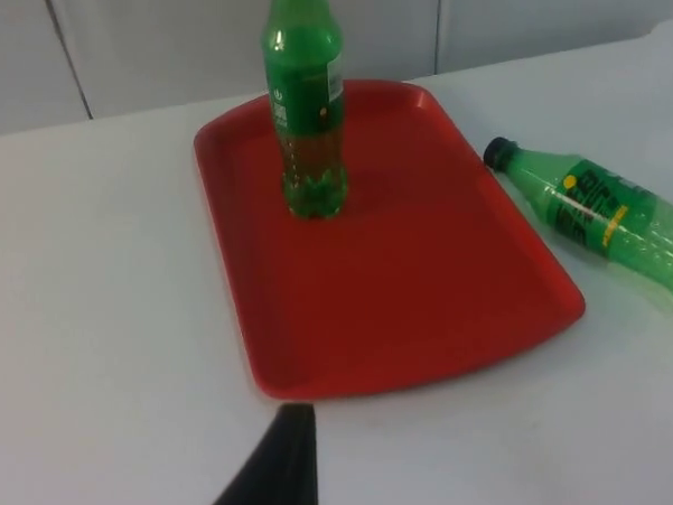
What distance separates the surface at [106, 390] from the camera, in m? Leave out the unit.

0.493

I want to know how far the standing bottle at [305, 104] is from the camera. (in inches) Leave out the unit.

20.5

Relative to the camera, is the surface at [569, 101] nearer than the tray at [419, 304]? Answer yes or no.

No

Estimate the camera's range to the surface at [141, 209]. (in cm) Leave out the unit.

63.4

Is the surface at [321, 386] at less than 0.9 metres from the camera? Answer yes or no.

Yes

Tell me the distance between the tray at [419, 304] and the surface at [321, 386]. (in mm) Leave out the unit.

111

